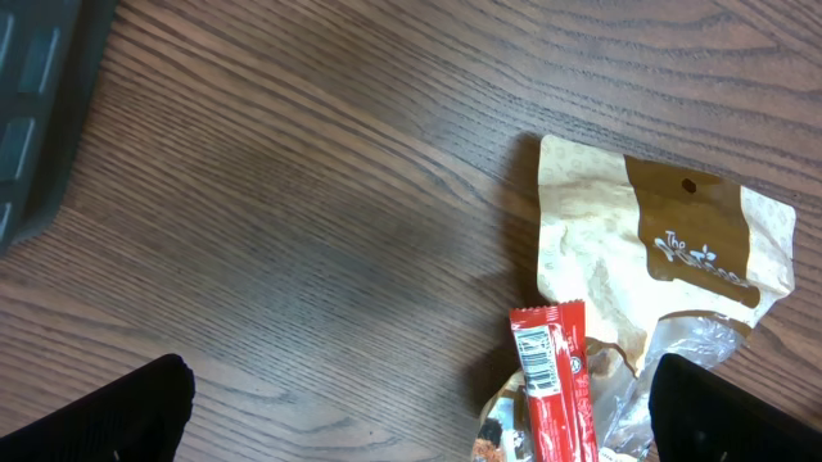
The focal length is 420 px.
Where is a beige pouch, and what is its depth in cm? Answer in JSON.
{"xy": [665, 241], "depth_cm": 18.7}
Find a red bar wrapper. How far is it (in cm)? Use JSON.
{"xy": [546, 326], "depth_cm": 18.8}
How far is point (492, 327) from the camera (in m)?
0.236
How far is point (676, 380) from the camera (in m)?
0.086
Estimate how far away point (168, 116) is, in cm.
20.4
